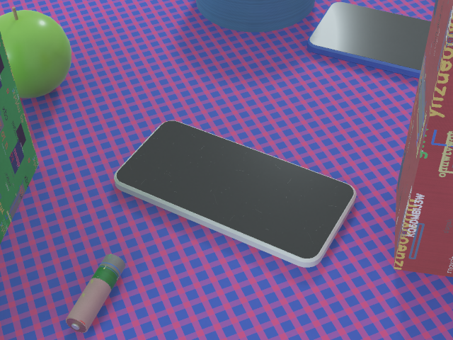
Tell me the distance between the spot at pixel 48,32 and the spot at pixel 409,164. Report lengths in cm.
28.9
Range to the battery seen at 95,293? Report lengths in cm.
42.4
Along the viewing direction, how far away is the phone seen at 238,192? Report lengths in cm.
48.7
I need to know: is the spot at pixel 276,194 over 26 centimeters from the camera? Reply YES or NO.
YES
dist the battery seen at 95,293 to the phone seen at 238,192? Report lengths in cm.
12.1
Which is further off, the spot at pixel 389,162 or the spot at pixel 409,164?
spot at pixel 389,162
